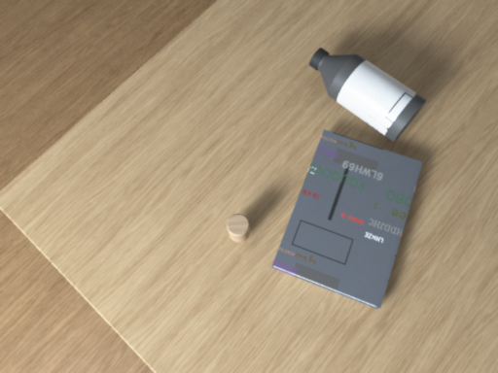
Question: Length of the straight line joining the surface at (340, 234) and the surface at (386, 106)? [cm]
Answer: 18.0

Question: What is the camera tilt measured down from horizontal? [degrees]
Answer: 70

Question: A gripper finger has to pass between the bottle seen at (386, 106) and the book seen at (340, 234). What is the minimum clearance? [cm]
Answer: 1.5

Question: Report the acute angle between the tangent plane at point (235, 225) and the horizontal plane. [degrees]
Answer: 0

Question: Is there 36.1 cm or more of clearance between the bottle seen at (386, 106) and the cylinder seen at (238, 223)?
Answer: No.

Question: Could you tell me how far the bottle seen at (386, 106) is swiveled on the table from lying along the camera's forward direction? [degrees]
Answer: 44

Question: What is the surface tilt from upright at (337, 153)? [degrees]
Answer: 90

